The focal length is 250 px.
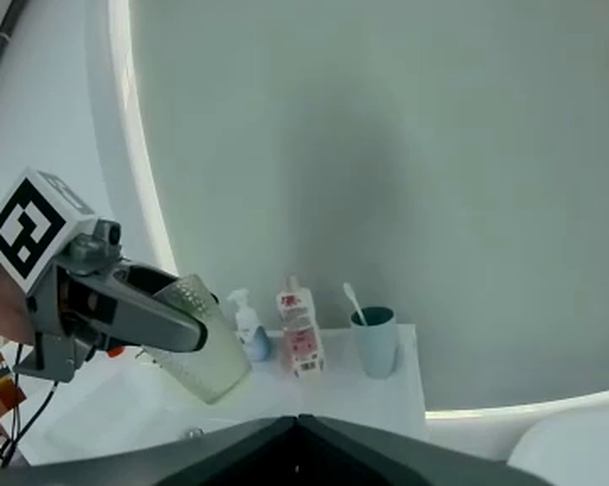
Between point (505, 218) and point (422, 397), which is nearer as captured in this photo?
point (422, 397)

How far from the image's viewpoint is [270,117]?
0.65 metres

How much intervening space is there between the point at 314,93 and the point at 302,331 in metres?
0.56

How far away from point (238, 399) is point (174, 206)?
2.055 ft

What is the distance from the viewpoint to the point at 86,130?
25.08 inches

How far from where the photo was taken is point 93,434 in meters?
0.38

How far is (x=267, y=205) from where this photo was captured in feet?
2.28

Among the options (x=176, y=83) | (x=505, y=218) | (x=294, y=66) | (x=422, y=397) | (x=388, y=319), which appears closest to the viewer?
(x=422, y=397)

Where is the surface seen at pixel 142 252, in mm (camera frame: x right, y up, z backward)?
(-524, -15, -747)

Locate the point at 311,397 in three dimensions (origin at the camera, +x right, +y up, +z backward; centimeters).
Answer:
(1.5, -29.8, -43.7)

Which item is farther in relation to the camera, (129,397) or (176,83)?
(176,83)

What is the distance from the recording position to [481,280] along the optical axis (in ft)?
1.86

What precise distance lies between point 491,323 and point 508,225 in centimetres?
26.0

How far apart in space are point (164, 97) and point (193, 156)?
0.776 ft

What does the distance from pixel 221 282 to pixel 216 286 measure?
0.03 metres

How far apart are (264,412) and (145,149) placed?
0.88 meters

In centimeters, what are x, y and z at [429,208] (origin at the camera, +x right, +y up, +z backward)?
(29.4, 8.8, -57.9)

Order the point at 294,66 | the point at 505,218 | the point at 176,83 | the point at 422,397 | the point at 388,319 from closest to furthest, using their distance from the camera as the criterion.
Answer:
the point at 422,397
the point at 388,319
the point at 505,218
the point at 294,66
the point at 176,83

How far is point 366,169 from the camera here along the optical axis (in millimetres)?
605

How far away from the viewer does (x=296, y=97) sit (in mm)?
617

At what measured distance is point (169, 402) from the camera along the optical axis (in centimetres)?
47.4

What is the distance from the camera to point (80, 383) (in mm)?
564
